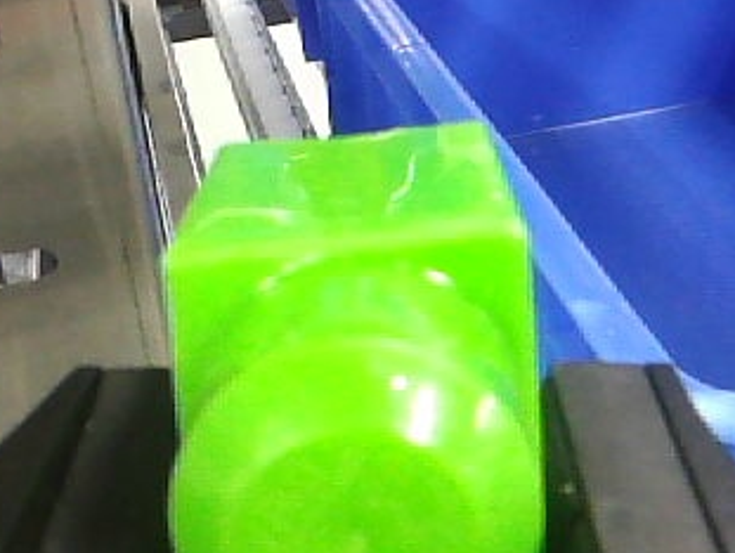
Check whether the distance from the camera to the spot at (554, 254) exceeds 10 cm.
yes
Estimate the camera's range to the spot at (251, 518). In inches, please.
3.4 in from the camera.
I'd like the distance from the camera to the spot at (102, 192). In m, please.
0.209 m from the camera.
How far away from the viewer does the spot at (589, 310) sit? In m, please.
Estimated at 0.263 m.
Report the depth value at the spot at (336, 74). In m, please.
Somewhere near 0.546 m.
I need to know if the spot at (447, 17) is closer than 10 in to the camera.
no
